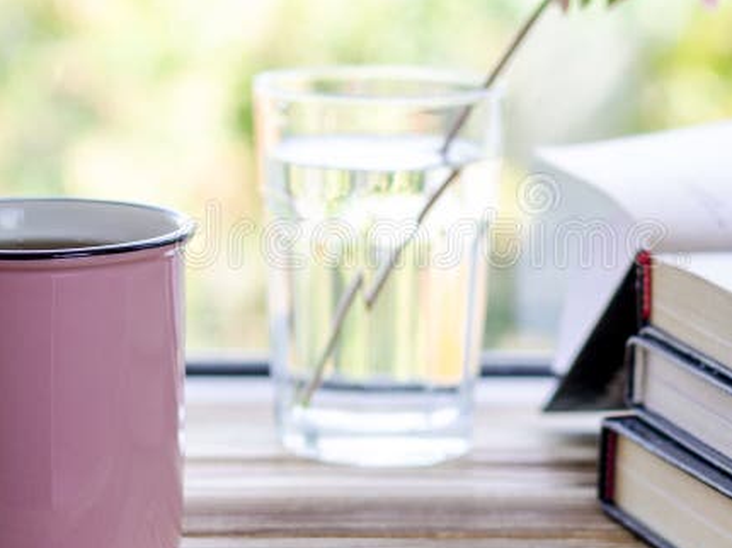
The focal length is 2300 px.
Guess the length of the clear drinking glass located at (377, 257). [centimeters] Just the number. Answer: 12.5
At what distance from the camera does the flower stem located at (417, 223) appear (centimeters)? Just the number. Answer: 72.2
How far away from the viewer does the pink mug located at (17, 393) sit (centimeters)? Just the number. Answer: 59.2
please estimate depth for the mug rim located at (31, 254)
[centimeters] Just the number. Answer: 58.5
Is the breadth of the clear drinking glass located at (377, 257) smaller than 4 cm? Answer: No
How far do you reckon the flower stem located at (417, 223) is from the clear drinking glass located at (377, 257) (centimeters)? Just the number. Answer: 1.7
